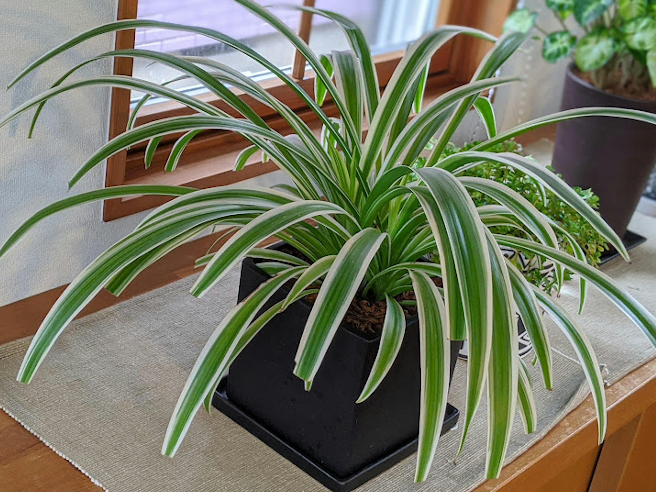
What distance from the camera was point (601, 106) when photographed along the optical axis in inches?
58.2

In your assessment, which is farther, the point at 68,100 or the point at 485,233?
the point at 68,100

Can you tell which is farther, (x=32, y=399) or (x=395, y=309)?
(x=32, y=399)

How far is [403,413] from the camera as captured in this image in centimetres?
94

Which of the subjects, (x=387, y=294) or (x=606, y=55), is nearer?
(x=387, y=294)

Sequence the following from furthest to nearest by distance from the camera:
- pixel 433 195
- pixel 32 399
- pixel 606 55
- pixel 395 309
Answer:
pixel 606 55
pixel 32 399
pixel 395 309
pixel 433 195

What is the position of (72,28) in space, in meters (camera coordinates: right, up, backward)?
(-0.29, 0.24, -1.04)

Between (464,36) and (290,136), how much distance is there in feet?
2.81

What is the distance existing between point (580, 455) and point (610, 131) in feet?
1.89

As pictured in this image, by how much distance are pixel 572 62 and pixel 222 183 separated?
693mm

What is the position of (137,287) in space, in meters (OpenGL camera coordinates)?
(-0.25, -0.05, -1.24)

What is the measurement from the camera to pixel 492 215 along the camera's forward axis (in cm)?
96

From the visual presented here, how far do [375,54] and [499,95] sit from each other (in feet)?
0.83

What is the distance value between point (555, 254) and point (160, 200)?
597mm

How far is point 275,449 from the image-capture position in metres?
0.99

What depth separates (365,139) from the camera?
95cm

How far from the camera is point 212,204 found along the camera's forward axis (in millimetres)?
809

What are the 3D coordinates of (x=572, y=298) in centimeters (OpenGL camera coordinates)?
(36, -8, -137)

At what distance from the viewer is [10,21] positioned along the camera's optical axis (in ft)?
3.20

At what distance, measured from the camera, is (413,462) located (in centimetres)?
99

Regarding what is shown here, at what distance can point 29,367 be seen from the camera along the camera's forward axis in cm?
73

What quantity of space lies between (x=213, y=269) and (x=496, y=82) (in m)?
0.32

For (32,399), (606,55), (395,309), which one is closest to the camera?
(395,309)
